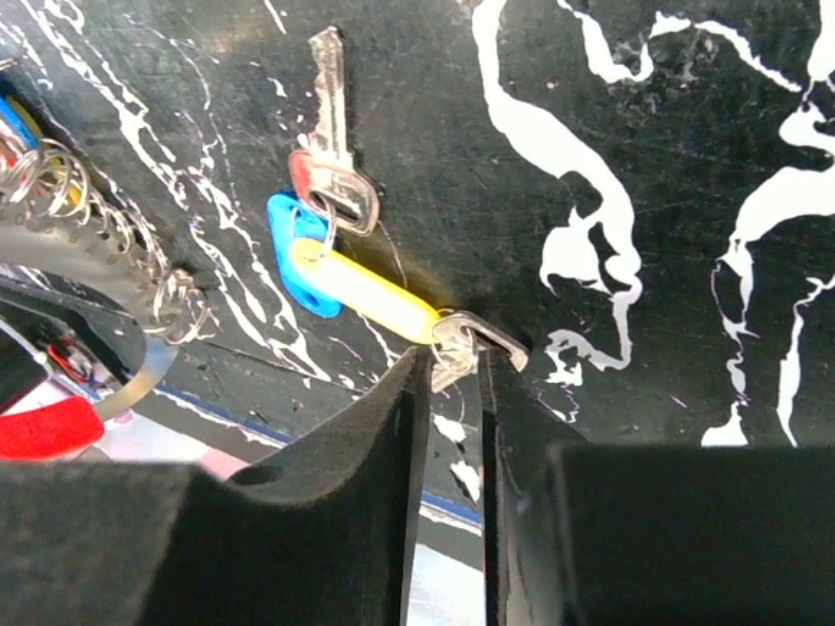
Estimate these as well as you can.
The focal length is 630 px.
Operator: To drag a cursor across this photo from the red segment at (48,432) to the yellow key at (344,281), which way would you move the mouse, right or left?
[A] left
[B] right
Robot: [B] right
Operator: If the yellow key at (344,281) slides left in the image, does the sideways gap between it and the red segment get smaller?
[A] yes
[B] no
Robot: [A] yes
Operator: If y coordinates were measured upward from the bottom edge of the photo, which of the yellow key at (344,281) or the red segment would have the larger y?
[A] the yellow key
[B] the red segment
Robot: [A] the yellow key
Operator: If this image were a map with north pointing up, which of the red segment or the yellow key at (344,281) would lie further north?
[A] the red segment
[B] the yellow key
Robot: [B] the yellow key
